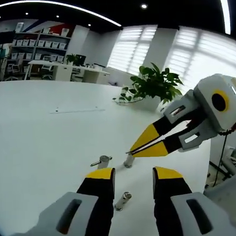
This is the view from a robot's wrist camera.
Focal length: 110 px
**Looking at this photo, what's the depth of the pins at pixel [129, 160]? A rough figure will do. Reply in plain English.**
Its depth is about 279 mm.

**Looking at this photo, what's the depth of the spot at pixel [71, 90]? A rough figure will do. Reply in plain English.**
Its depth is about 737 mm.

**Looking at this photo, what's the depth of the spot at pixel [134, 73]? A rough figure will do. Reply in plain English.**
Its depth is about 3114 mm.

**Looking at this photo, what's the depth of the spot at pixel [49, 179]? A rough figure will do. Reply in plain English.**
Its depth is about 182 mm.

